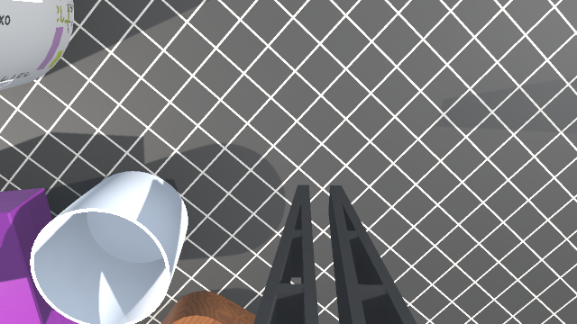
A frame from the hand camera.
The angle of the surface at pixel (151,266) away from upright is 4 degrees.
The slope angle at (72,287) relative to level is 88 degrees.
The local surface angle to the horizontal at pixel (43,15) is 90 degrees.
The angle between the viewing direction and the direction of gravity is 18 degrees.
